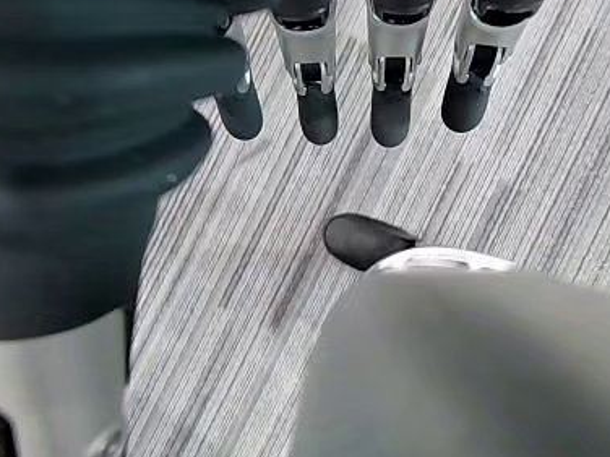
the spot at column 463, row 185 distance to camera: 573 millimetres
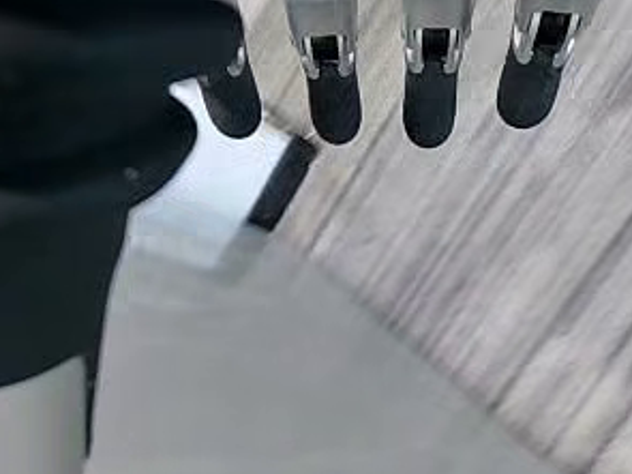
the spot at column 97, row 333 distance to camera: 74 millimetres
